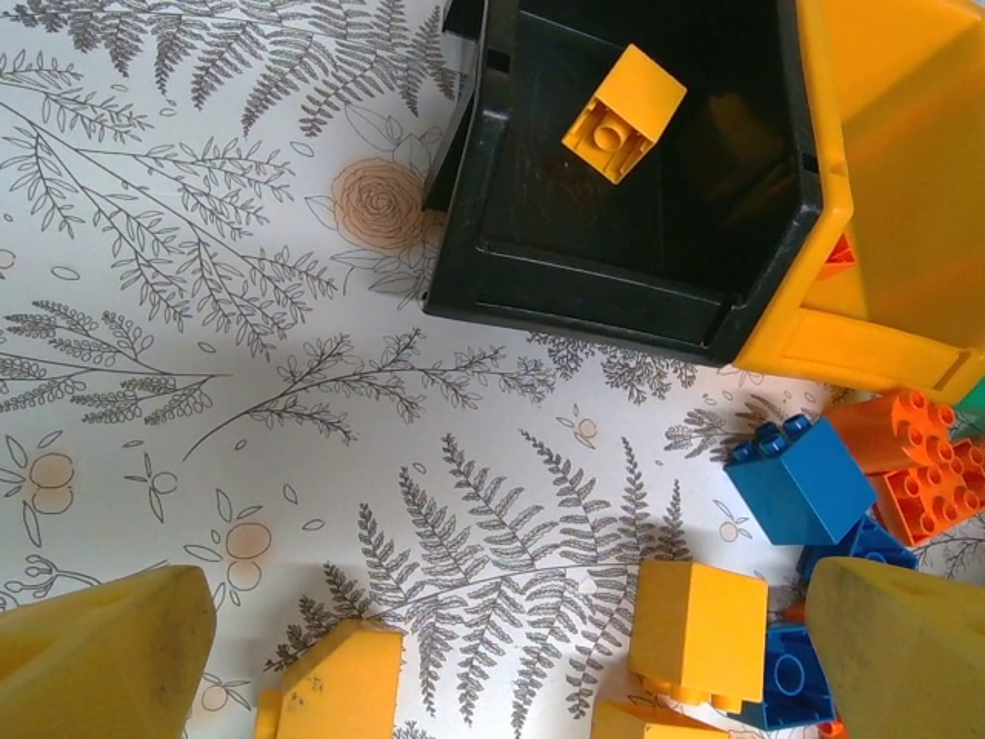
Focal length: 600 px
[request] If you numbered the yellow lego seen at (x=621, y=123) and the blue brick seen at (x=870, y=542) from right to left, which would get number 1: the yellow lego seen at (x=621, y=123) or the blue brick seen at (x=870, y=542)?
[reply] The blue brick.
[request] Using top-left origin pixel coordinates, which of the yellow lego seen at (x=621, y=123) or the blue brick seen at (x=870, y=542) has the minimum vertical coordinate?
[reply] The yellow lego.
